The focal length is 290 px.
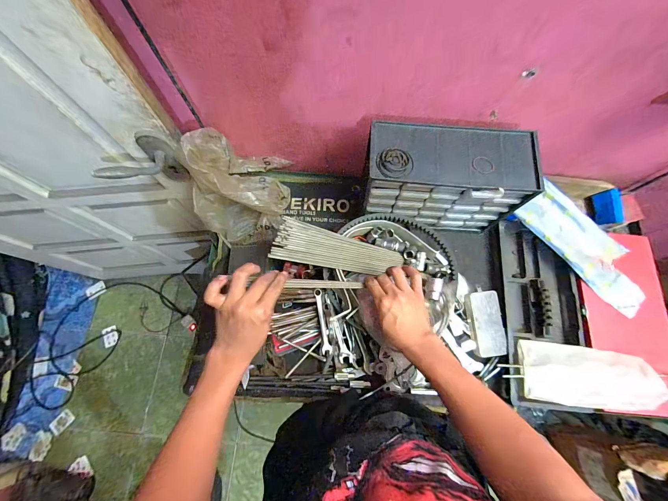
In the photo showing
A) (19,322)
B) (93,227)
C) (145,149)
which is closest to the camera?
(145,149)

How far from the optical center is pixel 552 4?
36.2cm

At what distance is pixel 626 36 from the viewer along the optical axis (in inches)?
15.68

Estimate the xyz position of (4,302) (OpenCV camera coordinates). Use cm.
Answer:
(-123.1, 19.5, 108.2)

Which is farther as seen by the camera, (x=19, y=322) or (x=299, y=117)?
(x=19, y=322)

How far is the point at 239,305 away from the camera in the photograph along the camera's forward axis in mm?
396

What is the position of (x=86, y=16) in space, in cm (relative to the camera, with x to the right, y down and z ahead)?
(-29.2, -27.6, 34.2)

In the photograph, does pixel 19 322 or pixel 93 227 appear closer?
pixel 93 227

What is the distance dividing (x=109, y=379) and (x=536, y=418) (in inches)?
70.49

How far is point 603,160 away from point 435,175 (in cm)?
44.1

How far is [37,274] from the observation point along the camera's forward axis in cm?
120.3

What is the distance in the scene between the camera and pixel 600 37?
1.317 feet

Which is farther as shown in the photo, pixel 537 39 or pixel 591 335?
pixel 591 335

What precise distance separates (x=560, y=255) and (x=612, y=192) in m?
0.213

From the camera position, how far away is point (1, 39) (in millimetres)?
343

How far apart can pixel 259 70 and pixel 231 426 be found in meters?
1.282

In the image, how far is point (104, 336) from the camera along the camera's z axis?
4.239 ft

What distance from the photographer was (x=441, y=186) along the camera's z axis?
1.660 ft

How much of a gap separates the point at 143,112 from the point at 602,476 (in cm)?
163.5

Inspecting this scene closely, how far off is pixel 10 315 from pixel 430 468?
1547mm

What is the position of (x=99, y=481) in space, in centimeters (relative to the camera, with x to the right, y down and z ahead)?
(-93.2, 91.7, 115.2)

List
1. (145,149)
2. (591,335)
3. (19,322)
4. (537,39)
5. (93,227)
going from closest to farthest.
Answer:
(537,39), (145,149), (591,335), (93,227), (19,322)

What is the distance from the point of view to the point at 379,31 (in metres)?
0.405
